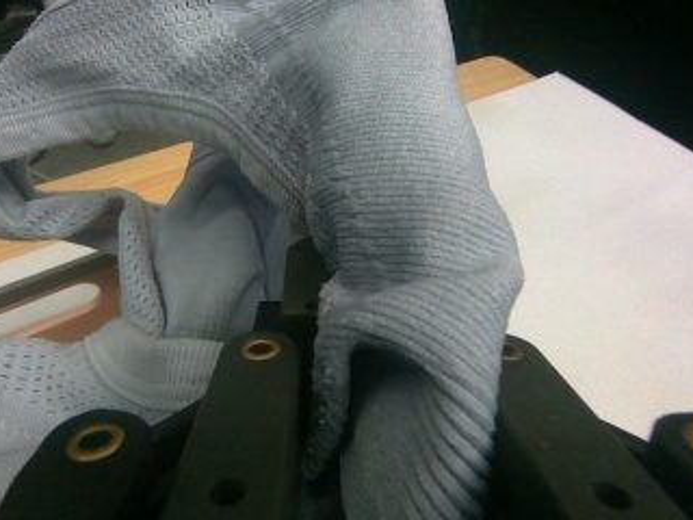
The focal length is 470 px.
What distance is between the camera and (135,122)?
109mm

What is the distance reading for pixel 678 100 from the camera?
94.5cm

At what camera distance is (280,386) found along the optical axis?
68 mm

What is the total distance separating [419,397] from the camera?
68 mm

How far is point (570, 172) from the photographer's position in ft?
1.722

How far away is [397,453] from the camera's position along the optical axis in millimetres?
68

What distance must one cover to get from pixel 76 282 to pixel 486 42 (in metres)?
1.475

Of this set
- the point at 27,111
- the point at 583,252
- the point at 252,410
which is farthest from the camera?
the point at 583,252

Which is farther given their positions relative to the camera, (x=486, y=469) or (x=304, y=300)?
(x=304, y=300)

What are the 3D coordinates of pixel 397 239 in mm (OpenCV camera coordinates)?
(8, -3, 75)

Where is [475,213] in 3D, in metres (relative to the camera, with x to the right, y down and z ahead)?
(0.020, -0.007, 0.075)

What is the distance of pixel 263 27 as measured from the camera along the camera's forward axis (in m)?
0.097

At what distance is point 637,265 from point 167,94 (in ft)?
1.517

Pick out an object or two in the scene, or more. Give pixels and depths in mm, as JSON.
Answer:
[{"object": "pale blue ribbed knit garment", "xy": [393, 250], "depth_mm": 75}]

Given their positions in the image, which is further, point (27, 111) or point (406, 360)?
point (27, 111)

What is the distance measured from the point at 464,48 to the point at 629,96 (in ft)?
2.059

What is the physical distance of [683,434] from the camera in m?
0.065

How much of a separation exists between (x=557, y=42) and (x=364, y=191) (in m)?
1.335
